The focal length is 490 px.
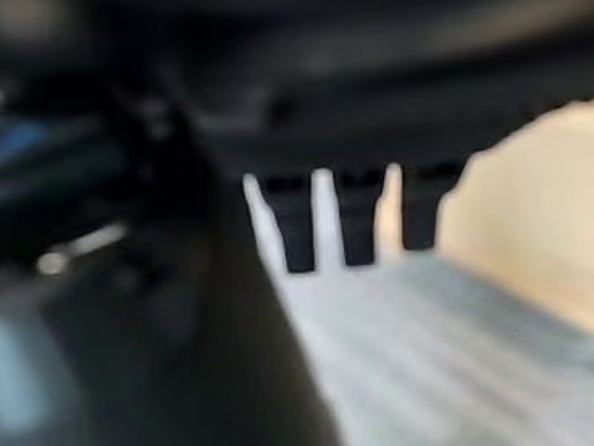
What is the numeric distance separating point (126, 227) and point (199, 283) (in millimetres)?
12

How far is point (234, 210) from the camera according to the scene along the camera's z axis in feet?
0.250

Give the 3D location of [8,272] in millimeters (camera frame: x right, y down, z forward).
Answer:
(-35, 6, 65)

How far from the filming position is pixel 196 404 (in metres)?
0.071

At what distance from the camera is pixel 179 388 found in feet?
0.230

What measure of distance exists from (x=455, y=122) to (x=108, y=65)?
0.122 ft

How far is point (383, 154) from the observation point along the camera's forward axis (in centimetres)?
6.3

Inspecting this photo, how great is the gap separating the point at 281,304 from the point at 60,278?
3.6cm

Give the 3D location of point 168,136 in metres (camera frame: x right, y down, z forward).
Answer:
(-0.017, -0.011, 0.066)

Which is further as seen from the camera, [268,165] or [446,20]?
[268,165]

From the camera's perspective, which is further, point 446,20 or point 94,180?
point 94,180

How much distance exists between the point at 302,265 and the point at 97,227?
57mm

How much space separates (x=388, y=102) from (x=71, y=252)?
0.043 metres

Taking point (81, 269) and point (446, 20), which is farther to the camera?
point (81, 269)

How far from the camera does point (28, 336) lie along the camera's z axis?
0.201 ft

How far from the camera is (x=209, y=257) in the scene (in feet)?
0.236

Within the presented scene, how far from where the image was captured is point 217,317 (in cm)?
7.3

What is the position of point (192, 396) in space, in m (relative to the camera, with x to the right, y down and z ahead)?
(-0.014, 0.024, 0.071)

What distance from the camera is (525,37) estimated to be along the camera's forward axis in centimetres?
4.4

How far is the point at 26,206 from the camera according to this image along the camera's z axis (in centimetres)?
6.5
